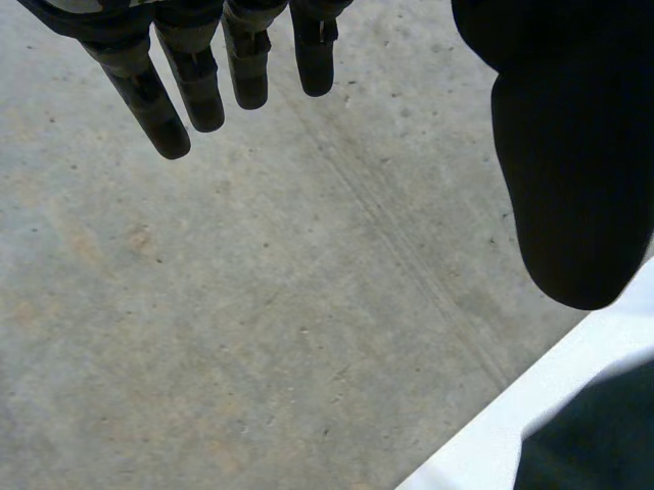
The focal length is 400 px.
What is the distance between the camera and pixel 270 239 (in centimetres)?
48.0

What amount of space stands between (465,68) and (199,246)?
0.420 meters

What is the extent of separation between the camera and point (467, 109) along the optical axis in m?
0.533

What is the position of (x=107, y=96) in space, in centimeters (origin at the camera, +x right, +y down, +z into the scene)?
(-26.3, -18.2, 47.6)

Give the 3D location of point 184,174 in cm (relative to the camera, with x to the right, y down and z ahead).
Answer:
(-17.1, -8.9, 47.6)

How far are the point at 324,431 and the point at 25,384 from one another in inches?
13.06

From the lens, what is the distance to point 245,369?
45.9 centimetres

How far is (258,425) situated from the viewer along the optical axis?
453mm

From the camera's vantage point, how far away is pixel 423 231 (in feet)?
1.657

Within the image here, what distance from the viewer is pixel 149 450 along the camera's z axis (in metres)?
0.437

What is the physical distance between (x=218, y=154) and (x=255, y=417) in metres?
0.311

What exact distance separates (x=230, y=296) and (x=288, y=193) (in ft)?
0.463

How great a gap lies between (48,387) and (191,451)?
0.170 meters

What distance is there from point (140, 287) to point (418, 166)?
14.43 inches

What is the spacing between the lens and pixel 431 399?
0.481 metres

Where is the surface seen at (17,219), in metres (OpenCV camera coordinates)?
(-0.349, -0.032, 0.448)

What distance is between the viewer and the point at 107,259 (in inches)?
17.87

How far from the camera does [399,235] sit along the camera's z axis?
1.643ft
